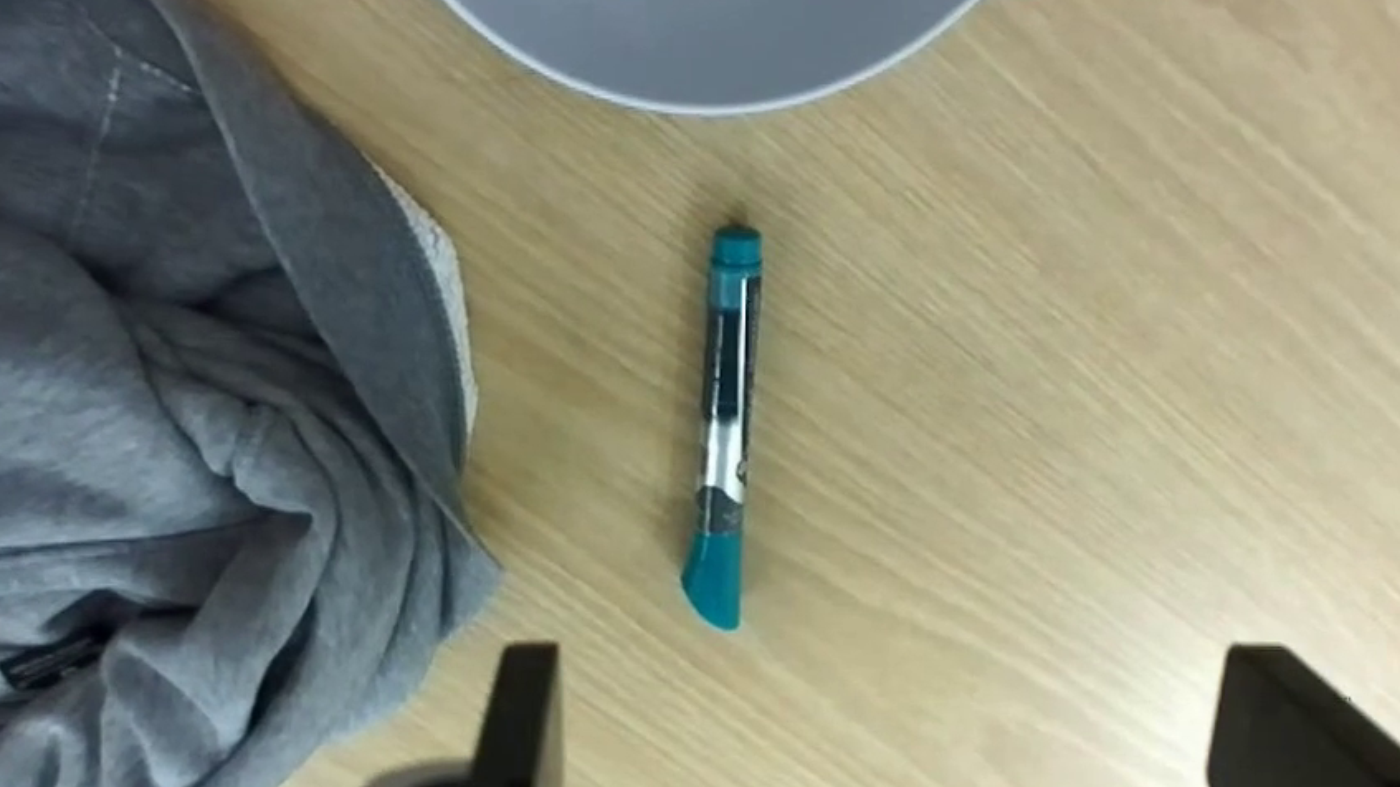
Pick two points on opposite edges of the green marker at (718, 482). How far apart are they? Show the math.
Actual size ≈ 13.1 cm
Endpoints: (709, 621), (735, 225)
Apparent size = √((735 - 709)² + (621 - 225)²) = 397 px
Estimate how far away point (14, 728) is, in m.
0.398
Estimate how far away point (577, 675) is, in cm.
44.1
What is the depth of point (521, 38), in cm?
27.8
